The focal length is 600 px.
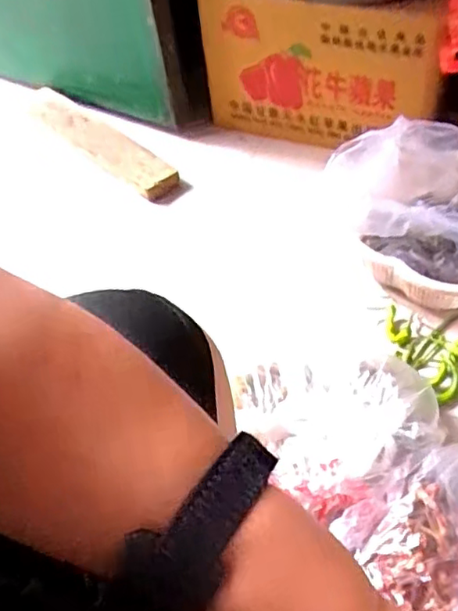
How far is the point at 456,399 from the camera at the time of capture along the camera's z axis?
720mm

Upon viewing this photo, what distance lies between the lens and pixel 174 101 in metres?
1.103

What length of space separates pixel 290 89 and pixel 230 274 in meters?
0.335

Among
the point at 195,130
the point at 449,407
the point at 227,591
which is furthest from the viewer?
the point at 195,130

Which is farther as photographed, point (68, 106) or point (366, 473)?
point (68, 106)

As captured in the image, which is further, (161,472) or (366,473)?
(366,473)

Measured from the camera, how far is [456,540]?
55.1cm

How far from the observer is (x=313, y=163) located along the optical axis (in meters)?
0.966

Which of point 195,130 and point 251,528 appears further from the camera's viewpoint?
point 195,130

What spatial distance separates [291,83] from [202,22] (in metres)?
0.174

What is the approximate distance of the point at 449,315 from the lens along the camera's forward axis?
79.7cm

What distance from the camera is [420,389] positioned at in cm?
63.2

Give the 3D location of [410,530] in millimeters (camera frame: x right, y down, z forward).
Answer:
(172, 213, 552)

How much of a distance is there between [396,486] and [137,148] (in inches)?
29.23

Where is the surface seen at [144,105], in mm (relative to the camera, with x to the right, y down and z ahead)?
(-168, -404, 1242)

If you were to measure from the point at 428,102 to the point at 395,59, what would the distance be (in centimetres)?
10.3

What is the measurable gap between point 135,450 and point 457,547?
449 mm

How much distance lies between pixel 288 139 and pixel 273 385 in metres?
0.561

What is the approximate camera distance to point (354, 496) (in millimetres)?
577

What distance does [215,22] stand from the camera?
98.0 centimetres

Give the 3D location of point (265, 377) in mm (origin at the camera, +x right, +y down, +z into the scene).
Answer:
(42, 83, 685)

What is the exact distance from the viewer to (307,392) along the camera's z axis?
0.663m

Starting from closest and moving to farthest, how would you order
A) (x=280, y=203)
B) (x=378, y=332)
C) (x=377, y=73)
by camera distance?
1. (x=378, y=332)
2. (x=377, y=73)
3. (x=280, y=203)
